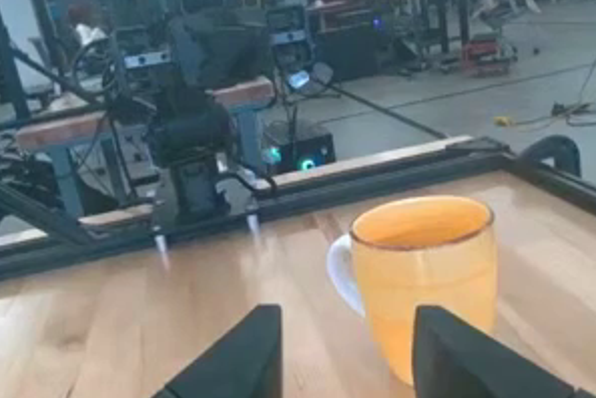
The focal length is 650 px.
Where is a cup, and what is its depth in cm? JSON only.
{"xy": [416, 258], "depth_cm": 36.4}
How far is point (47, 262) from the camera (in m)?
0.753
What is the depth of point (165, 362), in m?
0.495
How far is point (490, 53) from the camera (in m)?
4.937
